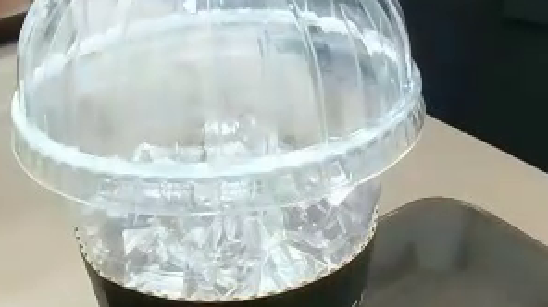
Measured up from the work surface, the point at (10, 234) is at 0 inches.
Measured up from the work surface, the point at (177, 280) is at 5 inches.
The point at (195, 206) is 6 inches above the work surface.
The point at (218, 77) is 7 inches above the work surface.
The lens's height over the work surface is 8 inches.
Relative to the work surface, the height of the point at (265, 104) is 6 inches.
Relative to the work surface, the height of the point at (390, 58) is 7 inches.
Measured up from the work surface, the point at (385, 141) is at 6 inches.
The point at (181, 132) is 6 inches above the work surface.
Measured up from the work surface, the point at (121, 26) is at 7 inches.
